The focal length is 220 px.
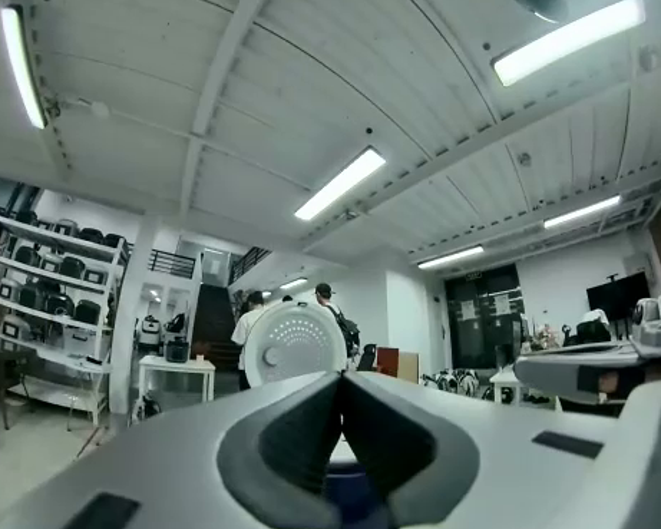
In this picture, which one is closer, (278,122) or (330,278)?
(278,122)

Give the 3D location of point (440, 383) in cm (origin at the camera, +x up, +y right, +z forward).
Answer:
(-212.9, 195.9, 331.0)

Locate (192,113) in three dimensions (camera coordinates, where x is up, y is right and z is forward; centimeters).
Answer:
(135.6, -124.4, 154.5)

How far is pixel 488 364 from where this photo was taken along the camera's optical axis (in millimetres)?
3848

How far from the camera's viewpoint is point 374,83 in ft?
4.466

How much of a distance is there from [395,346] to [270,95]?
381.3 cm

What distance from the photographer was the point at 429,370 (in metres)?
3.936

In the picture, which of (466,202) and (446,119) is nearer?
(446,119)

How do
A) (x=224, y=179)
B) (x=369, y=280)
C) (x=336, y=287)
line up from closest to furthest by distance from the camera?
(x=224, y=179)
(x=369, y=280)
(x=336, y=287)

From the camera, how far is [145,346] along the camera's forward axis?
561.8 cm

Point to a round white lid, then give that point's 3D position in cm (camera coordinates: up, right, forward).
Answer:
(291, 340), at (-17.9, -9.2, 49.2)

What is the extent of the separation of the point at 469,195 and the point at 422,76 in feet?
5.887

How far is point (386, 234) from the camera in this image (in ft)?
12.011

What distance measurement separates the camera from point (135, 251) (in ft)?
7.769

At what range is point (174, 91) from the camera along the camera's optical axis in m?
1.305

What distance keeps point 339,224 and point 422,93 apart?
6.579ft

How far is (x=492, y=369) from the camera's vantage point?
12.201ft

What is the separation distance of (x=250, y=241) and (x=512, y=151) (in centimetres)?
376.9
